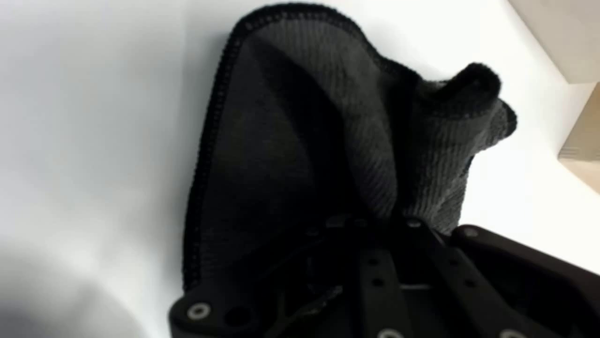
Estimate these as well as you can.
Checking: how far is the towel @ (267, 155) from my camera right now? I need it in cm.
Around 13.8 cm

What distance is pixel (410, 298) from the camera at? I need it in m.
Around 0.091 m

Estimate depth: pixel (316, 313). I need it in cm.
Around 9.0 cm

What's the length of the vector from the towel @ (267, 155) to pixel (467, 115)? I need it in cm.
Around 7.4 cm

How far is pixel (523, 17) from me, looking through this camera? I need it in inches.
Around 7.5 in

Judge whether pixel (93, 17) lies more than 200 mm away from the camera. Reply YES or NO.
NO

